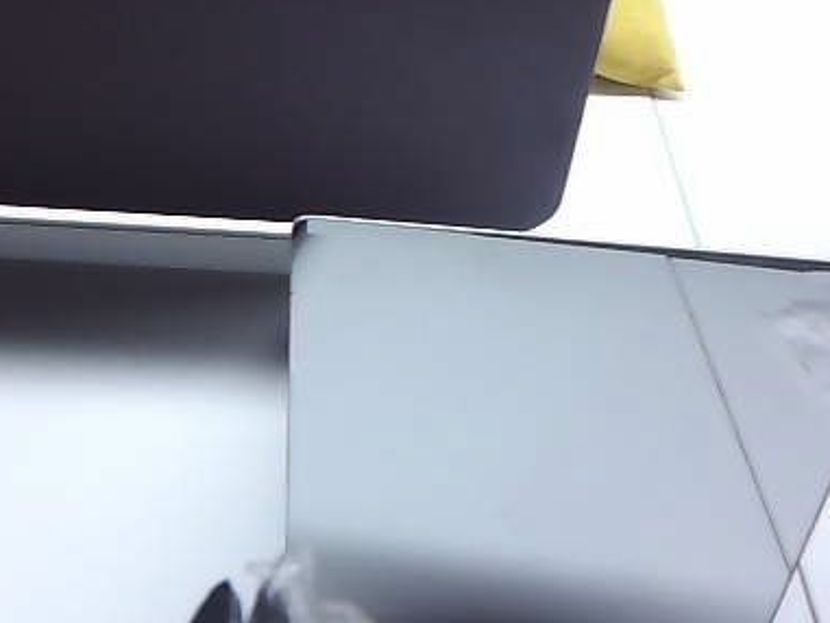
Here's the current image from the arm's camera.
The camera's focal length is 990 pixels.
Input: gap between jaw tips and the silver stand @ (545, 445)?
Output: 27.1 cm
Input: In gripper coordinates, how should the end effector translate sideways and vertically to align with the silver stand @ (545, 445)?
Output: 7.8 cm to the right / 17.4 cm down
